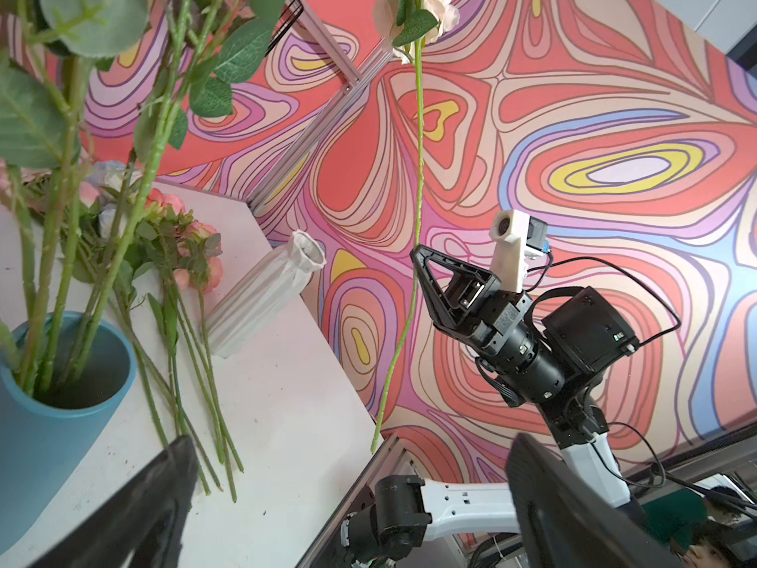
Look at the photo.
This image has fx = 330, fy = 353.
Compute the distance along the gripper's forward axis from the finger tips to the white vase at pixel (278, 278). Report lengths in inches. 14.6 in
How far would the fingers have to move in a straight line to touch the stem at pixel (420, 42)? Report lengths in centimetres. 30.7 cm
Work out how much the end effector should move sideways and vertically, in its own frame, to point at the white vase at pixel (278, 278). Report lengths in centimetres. left: 10.7 cm, then down: 15.0 cm
